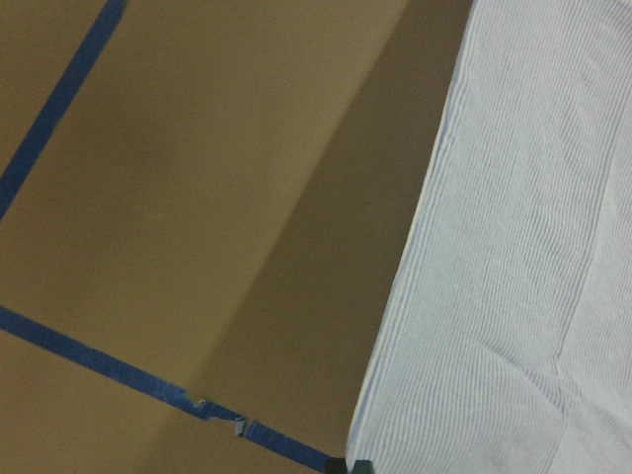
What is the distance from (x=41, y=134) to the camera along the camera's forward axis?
0.727 ft

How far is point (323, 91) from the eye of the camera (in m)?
0.247

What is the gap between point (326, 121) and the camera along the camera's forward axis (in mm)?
247

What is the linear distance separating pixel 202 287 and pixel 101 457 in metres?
0.095

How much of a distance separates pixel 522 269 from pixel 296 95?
0.160 m

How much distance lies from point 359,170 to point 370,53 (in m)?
0.064

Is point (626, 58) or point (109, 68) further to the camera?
point (626, 58)

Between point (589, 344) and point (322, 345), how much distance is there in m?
0.159

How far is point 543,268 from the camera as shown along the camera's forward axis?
0.264 meters

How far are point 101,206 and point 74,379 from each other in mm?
85

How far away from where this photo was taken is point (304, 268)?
0.797ft

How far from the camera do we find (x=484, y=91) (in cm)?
26.1

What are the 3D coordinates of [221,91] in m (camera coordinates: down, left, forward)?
(-0.077, 0.049, 0.237)

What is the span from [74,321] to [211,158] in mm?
105

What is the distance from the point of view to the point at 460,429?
245mm

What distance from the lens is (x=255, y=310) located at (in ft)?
0.783

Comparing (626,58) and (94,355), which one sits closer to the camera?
(94,355)

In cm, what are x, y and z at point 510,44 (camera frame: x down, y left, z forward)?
(-11.3, -11.2, 26.5)

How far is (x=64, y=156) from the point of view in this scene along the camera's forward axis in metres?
0.223

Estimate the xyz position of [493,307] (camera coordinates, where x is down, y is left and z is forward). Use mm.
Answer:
(38, -99, 257)

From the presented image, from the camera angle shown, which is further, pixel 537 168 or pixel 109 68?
pixel 537 168
